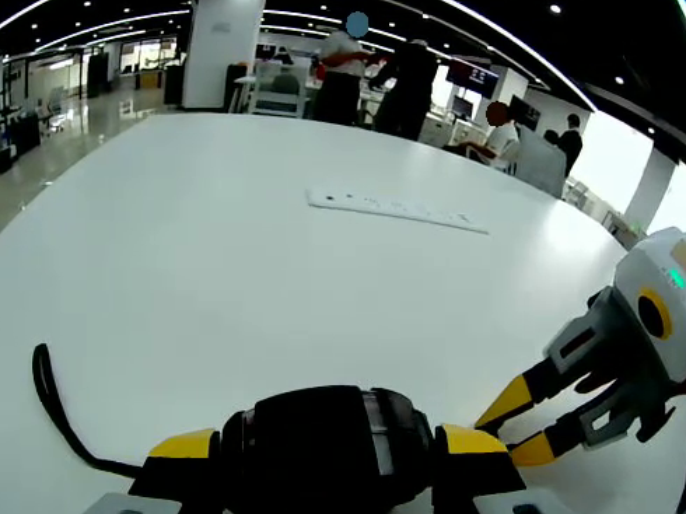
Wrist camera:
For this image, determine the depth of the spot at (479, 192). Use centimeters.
64.8 centimeters.
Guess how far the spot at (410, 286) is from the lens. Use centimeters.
28.4 centimeters.
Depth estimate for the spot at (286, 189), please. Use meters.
0.392 meters.
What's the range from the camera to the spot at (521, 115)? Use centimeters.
333.4 centimeters.
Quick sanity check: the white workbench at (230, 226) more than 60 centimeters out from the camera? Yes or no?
No.
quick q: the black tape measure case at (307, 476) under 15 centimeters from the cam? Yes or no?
Yes.
